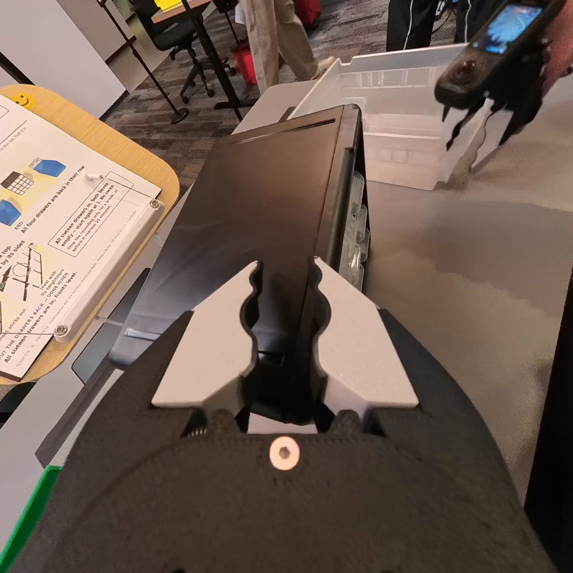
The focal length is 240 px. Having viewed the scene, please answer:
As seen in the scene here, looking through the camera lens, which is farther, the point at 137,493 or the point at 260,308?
the point at 260,308

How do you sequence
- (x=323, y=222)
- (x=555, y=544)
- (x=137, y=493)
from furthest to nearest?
(x=555, y=544) → (x=323, y=222) → (x=137, y=493)

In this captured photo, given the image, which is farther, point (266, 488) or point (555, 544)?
point (555, 544)

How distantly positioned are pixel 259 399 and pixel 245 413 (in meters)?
0.195

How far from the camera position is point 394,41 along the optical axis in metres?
1.162

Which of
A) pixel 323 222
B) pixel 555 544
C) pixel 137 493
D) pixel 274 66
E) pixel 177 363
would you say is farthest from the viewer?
pixel 274 66

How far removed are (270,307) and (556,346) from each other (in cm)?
32.7

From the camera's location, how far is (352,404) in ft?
0.211

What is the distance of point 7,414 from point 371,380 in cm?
212.0

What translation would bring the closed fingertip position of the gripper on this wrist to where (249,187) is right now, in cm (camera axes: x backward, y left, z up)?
(-5.5, 3.2, 6.9)

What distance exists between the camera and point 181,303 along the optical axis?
0.174 metres

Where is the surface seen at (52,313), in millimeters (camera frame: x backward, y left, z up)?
(-284, 277, -32)

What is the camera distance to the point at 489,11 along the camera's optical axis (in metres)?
0.929

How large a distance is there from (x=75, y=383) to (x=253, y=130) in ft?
1.872

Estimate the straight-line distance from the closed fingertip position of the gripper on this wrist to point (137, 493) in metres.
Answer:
0.123

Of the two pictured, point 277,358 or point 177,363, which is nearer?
point 177,363

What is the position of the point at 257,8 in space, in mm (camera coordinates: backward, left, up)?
(-1434, 172, 1661)

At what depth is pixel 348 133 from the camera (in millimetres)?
197

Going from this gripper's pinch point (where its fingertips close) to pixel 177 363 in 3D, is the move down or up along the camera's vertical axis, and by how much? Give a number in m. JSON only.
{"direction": "down", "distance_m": 0.039}

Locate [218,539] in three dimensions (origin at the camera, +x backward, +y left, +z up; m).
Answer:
(-0.039, 0.011, -0.041)

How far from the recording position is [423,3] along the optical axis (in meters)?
1.048

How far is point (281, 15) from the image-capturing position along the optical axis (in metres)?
1.597

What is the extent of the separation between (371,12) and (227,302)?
350.4cm

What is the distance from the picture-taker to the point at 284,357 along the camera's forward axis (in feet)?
0.437

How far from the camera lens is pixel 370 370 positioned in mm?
71

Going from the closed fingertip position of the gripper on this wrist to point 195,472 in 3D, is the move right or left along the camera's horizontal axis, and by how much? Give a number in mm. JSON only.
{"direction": "left", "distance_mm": 18}
